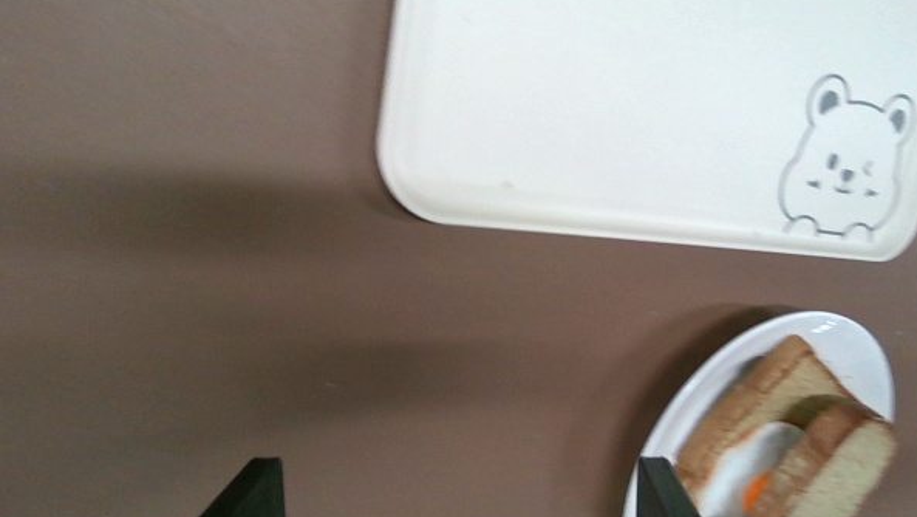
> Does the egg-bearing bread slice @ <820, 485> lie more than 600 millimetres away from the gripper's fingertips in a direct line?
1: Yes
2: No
2
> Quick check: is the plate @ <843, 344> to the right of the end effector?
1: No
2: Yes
2
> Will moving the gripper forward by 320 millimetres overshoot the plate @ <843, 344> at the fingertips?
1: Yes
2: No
1
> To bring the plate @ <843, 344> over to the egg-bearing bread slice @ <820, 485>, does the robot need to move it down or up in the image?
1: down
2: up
1
